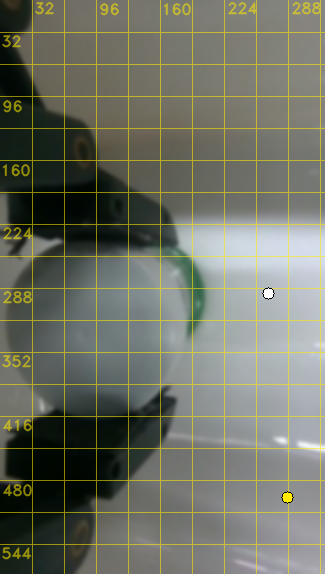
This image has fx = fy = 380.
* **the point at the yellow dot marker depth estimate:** 5.1 in.
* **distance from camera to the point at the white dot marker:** 5.2 in.
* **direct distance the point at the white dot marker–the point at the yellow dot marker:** 2.8 in.
